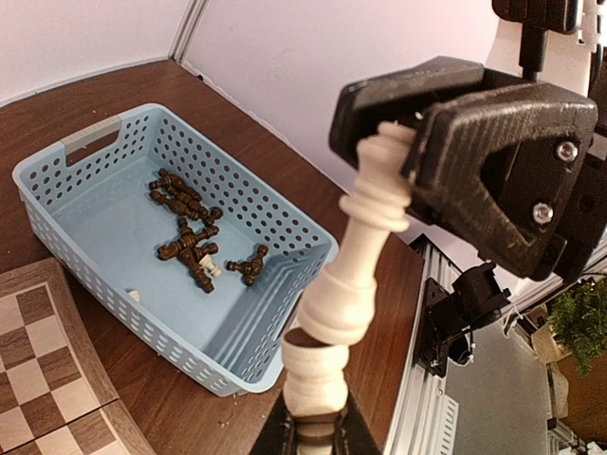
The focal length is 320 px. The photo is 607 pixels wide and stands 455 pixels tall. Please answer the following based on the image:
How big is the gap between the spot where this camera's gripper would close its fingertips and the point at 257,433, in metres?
0.229

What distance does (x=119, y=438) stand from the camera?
0.182 meters

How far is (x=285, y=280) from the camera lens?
39.4cm

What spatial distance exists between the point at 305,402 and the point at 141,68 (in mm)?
668

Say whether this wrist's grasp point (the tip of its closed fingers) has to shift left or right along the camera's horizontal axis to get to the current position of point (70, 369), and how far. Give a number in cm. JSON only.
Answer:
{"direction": "left", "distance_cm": 19.4}

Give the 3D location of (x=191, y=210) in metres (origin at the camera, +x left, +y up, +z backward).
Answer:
(0.149, 0.032, -0.373)

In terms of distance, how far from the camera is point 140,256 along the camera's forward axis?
310 millimetres

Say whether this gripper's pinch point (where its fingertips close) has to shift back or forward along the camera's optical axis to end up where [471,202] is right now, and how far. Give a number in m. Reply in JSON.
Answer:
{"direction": "back", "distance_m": 0.034}

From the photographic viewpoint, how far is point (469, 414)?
425mm

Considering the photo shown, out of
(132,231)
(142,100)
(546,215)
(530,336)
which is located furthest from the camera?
(530,336)

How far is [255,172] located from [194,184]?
133 millimetres

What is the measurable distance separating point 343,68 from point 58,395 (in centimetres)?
63.2

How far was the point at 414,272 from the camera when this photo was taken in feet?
1.904

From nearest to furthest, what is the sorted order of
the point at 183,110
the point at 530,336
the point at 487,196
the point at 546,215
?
the point at 487,196
the point at 546,215
the point at 183,110
the point at 530,336

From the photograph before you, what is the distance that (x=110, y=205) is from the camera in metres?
0.320

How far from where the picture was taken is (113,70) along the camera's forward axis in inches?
18.88

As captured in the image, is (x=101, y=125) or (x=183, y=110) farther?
(x=183, y=110)

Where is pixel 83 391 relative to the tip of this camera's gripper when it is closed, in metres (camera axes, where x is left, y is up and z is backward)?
(0.180, -0.068, -0.094)

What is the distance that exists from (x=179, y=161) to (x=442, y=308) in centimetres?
44.9

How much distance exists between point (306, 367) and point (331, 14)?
0.615 m

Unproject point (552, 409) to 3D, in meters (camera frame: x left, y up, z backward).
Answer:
(-0.616, -0.444, -0.576)

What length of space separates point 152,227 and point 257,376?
0.213m

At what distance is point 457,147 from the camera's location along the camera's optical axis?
0.049 m

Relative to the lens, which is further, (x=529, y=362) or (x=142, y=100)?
(x=529, y=362)

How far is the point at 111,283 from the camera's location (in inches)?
7.90

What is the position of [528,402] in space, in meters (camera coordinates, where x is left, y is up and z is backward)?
(-0.483, -0.369, -0.535)

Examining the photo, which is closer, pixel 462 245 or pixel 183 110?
pixel 183 110
